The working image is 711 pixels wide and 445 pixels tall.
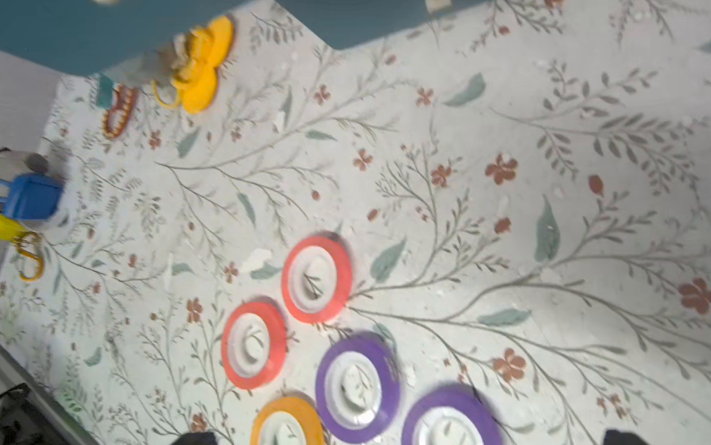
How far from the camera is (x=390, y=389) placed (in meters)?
0.232

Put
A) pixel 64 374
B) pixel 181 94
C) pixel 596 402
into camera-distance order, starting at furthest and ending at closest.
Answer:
pixel 64 374, pixel 181 94, pixel 596 402

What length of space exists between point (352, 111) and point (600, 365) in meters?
0.208

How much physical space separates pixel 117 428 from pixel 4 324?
25.2 centimetres

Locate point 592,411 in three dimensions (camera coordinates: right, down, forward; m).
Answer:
(0.110, 0.082, 0.179)

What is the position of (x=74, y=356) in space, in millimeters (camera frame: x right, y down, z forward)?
(-263, 120, 434)

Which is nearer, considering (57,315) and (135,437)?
(135,437)

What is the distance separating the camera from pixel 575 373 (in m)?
0.185

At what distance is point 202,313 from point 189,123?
0.161 m

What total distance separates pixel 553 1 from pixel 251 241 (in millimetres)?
251

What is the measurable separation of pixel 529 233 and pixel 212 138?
277 mm

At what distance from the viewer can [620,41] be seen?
196 millimetres

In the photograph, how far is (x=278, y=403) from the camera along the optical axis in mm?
278

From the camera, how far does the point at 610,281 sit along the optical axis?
0.182 m

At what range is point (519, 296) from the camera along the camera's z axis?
20.6 cm

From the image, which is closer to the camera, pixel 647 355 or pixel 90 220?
pixel 647 355

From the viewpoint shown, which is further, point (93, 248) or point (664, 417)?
point (93, 248)

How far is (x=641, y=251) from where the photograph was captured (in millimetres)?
177

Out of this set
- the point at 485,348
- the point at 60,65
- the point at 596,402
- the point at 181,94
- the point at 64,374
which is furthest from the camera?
the point at 64,374

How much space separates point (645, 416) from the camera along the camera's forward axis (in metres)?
0.167

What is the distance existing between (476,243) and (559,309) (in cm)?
5.4

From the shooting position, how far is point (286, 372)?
0.943ft

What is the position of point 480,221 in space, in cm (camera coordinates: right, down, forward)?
(7.1, -0.1, 22.4)
